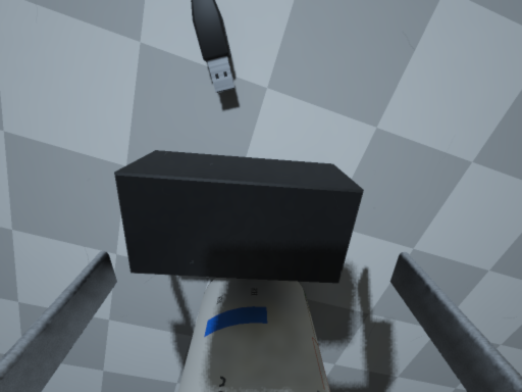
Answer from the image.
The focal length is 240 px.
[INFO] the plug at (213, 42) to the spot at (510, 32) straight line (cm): 12.3
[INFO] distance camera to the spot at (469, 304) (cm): 15.9
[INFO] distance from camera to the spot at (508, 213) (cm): 13.3
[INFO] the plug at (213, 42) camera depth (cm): 8.9
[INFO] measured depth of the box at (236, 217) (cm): 8.7
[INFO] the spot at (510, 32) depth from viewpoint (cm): 9.9
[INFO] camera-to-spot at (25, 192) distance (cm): 12.1
